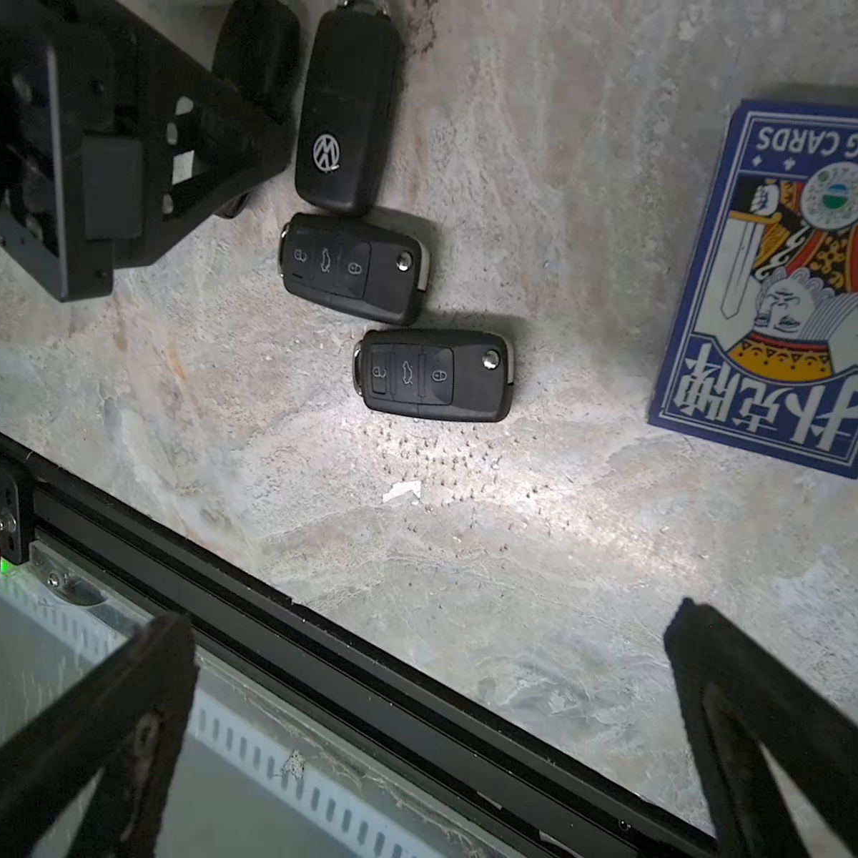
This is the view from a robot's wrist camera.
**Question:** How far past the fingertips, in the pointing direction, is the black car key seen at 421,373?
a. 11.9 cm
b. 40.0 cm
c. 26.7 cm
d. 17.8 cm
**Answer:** a

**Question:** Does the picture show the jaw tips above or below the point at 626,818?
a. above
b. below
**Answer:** a

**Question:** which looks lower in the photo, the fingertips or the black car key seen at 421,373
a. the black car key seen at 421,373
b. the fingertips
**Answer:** b

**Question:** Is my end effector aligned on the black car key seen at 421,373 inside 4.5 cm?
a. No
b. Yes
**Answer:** b

